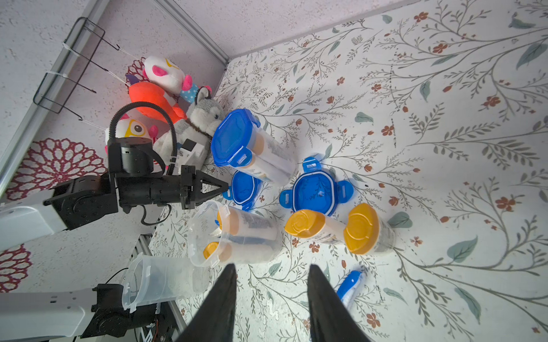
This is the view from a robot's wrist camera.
Query: my fingertips and the blue lid at (x=233, y=134): how far apart? Use mm.
Result: 218 mm
